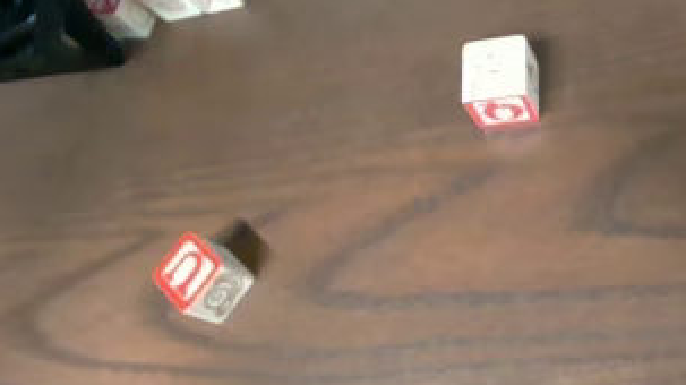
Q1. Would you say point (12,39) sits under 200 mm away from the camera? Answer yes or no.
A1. No

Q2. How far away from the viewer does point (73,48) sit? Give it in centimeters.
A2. 42.5 cm

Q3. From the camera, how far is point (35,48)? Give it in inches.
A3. 15.6 in

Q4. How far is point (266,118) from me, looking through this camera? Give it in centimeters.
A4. 41.3 cm

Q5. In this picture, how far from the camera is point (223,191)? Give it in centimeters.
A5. 41.0 cm

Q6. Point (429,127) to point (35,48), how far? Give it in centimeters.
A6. 21.0 cm

